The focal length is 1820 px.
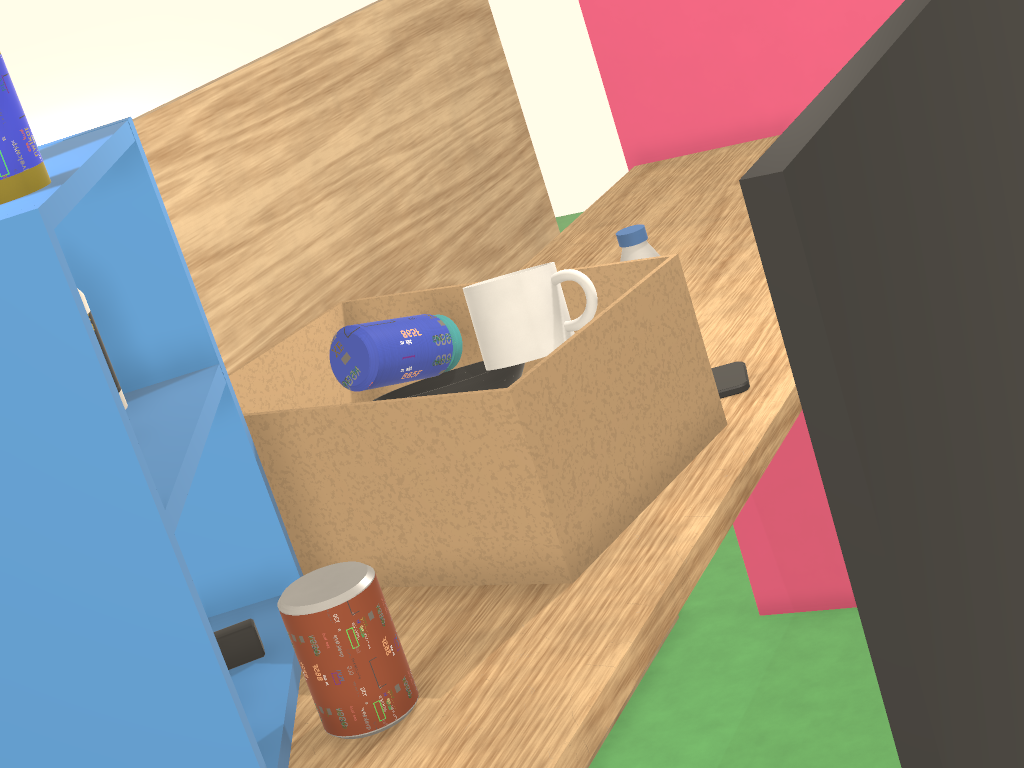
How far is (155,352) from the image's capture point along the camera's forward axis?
150.9cm

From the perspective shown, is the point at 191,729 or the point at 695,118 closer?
the point at 191,729

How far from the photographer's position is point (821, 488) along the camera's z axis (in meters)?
3.00

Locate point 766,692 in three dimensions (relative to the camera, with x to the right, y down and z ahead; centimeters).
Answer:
(40.4, 48.9, 288.5)

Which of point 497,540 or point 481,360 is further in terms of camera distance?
point 481,360

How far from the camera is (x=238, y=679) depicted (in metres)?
1.44

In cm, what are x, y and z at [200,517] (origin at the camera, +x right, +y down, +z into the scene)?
(-26.6, 11.4, 155.2)

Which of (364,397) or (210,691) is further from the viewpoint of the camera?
(364,397)

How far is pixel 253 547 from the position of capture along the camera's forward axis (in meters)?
1.56

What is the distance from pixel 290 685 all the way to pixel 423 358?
41.6 cm

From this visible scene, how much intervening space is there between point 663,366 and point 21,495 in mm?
633

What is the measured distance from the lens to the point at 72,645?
3.894ft

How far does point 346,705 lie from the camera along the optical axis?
1301 mm

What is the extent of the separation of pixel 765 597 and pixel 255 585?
169.3cm

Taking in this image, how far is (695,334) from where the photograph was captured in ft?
5.41

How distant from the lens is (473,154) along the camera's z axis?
2.78 m

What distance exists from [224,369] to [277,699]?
29.9 centimetres
